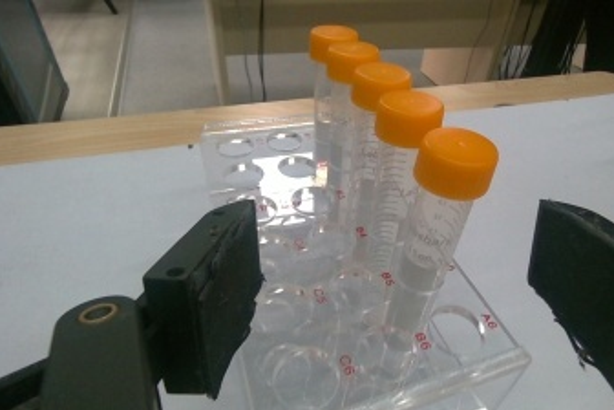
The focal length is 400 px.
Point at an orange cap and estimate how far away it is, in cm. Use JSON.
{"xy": [457, 154], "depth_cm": 10.1}
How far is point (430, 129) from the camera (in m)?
0.117
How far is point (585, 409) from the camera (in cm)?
17.8
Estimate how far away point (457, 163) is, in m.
0.099
